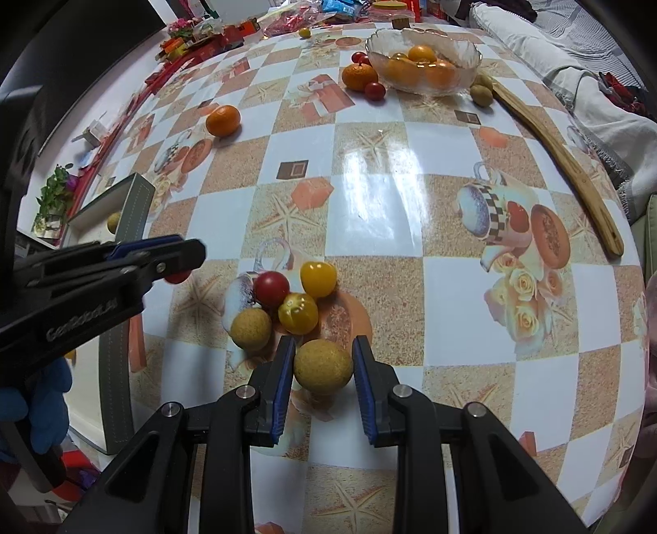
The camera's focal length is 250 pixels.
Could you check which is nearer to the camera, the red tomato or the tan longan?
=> The tan longan.
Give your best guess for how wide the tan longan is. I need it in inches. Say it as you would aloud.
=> One inch.
